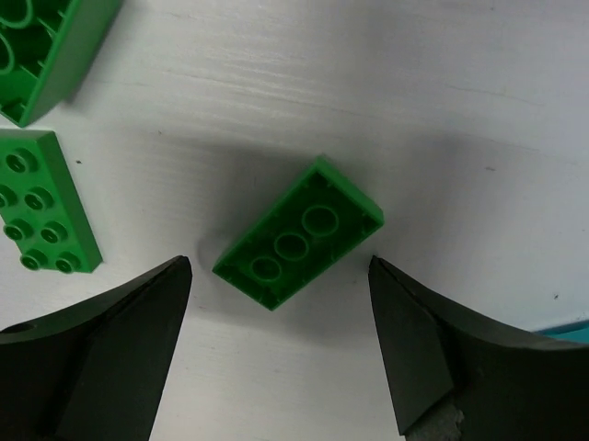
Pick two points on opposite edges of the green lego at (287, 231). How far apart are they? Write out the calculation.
Physical size ≈ 3.2 cm
Edges: (267, 211), (326, 269)
Size in pixels = √((326 − 267)² + (269 − 211)²) = 83 px
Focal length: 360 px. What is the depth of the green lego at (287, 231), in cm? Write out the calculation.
Distance = focal length × physical size / size in pixels = 360 × 3.2 / 83 = 13.9 cm
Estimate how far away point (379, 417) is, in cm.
21.1
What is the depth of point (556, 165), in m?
0.116
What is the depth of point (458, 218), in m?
0.132
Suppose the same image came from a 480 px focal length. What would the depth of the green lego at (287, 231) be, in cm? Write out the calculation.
Distance = focal length × physical size / size in pixels = 480 × 3.2 / 83 = 18.5 cm
